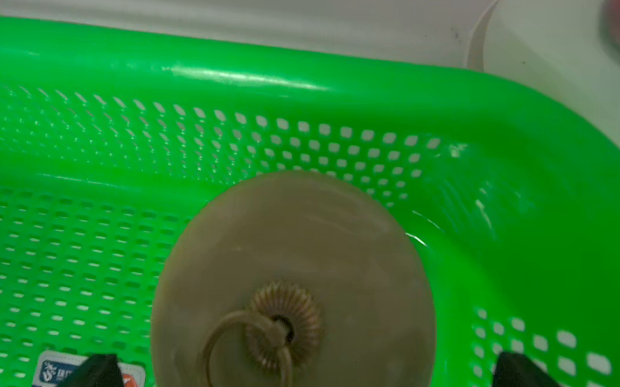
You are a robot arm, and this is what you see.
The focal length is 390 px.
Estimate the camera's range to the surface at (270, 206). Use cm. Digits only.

11.6

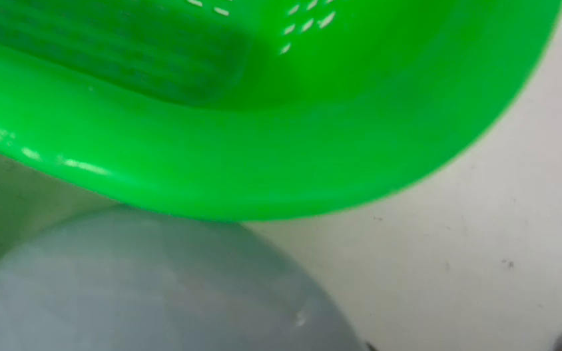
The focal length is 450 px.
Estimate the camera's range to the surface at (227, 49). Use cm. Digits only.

17.2

